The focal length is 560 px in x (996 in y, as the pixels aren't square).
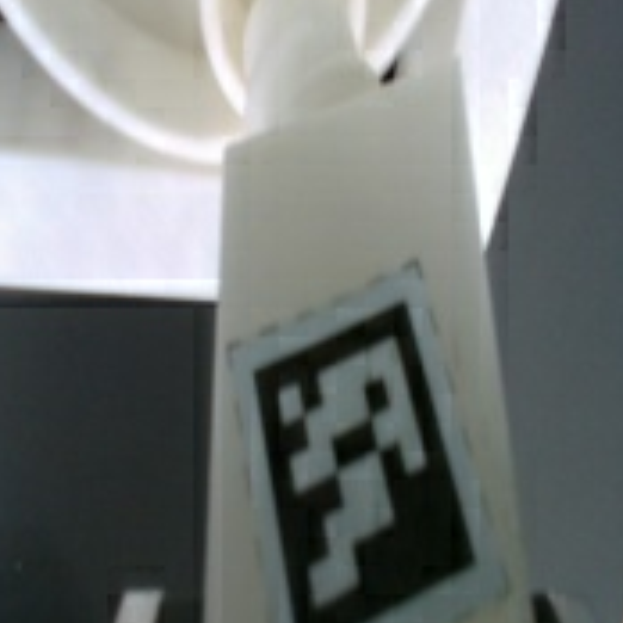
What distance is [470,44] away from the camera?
0.396ft

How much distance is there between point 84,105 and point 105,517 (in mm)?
114

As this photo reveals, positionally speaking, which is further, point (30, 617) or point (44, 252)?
point (30, 617)

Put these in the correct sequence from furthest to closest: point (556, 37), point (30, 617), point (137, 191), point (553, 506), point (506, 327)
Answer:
1. point (553, 506)
2. point (30, 617)
3. point (506, 327)
4. point (556, 37)
5. point (137, 191)

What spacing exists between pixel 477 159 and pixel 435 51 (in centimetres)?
1.7

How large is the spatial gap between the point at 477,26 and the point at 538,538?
0.18 metres

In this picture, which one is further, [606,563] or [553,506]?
[606,563]

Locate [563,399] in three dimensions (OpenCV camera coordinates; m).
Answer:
(0.098, 0.019, 0.220)

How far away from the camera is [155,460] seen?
0.657 feet

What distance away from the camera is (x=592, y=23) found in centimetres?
15.8

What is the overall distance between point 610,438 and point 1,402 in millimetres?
229

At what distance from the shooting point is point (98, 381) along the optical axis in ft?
0.60

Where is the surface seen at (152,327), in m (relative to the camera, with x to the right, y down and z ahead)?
(-0.050, 0.003, 0.177)

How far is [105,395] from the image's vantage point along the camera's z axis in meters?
0.18

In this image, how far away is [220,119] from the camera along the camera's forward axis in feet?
0.42

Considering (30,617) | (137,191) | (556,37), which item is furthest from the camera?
(30,617)

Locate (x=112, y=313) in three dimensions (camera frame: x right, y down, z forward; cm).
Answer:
(-6.0, 0.0, 17.3)

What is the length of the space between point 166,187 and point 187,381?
0.235 feet

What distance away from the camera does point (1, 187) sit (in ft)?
0.39

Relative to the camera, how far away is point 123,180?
0.396 ft

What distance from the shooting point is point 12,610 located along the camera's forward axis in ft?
0.73

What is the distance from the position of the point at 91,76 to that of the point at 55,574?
139 millimetres

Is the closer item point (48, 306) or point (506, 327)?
point (48, 306)
